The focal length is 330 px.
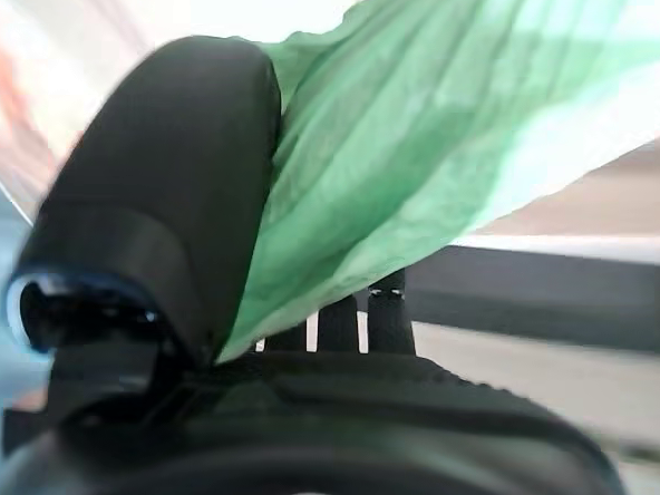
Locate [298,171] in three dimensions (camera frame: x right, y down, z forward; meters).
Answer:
(-0.009, -0.020, 0.087)

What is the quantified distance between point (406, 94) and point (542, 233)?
0.659 ft

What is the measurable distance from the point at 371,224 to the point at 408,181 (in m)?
0.014

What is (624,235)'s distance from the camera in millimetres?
222

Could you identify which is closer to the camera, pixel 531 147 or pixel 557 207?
pixel 531 147

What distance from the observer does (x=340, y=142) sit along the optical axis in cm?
8.6

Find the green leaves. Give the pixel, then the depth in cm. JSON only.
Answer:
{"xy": [423, 134], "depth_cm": 8.7}

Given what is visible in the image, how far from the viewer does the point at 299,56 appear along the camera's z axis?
97mm

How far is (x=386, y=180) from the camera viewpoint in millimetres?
89

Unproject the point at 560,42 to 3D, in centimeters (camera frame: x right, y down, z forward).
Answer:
(5.3, -4.7, 8.2)

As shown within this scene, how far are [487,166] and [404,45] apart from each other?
37 millimetres

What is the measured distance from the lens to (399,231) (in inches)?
3.43

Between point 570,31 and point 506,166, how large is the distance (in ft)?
0.106

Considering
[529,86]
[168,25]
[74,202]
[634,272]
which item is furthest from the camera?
[168,25]

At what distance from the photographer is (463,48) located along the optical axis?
8.4cm

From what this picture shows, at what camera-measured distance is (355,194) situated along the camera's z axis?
88 millimetres

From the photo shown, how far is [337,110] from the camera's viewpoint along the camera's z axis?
0.088m

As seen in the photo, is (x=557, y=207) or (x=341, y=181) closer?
(x=341, y=181)
